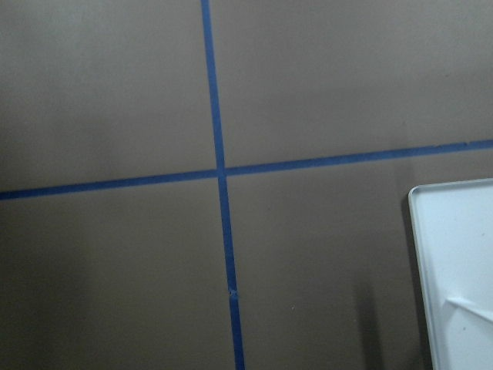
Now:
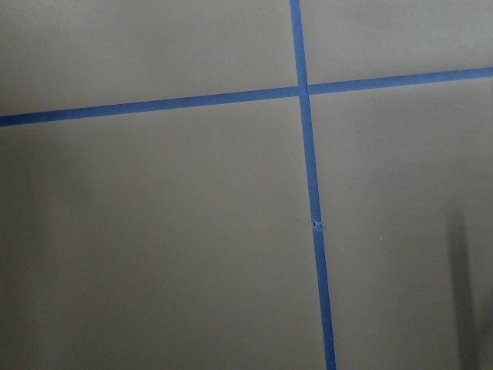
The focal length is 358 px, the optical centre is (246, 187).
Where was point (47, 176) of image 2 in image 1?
[8, 246]
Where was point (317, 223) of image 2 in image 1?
[233, 292]
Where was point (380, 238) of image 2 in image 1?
[291, 307]
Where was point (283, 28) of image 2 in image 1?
[204, 120]
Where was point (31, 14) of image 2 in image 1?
[6, 115]
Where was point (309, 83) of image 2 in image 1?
[226, 166]
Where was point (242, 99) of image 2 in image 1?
[169, 180]
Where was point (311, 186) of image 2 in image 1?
[228, 258]
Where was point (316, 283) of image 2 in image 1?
[232, 348]
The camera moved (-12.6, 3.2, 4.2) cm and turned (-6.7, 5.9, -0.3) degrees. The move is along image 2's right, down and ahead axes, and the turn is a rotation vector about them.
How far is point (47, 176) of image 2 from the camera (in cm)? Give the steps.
In image 1: (8, 246)
Lens distortion: small
Without the rotation = (8, 246) rotated by (6.7, -5.9, 0.3) degrees = (-46, 205)
Parallax in x = -46 − 47 = -93 px
Pixels from centre = -46 − 246 = -292 px
Depth = (focal length × move right − pixels from centre × move ahead) ÷ parallax = (358 × (-12.6) − (-292) × 4.2) ÷ (-93) = (-4510.8 − (-1226.4)) ÷ (-93) = -3284.4 ÷ (-93) = 35.3 cm
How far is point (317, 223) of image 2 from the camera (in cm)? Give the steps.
In image 1: (233, 292)
Lens distortion: small
Without the rotation = (233, 292) rotated by (6.7, -5.9, 0.3) degrees = (196, 248)
Parallax in x = 196 − 317 = -121 px
Pixels from centre = 196 − 246 = -50 px
Depth = (focal length × move right − pixels from centre × move ahead) ÷ parallax = (358 × (-12.6) − (-50) × 4.2) ÷ (-121) = (-4510.8 − (-210)) ÷ (-121) = -4300.8 ÷ (-121) = 35.5 cm
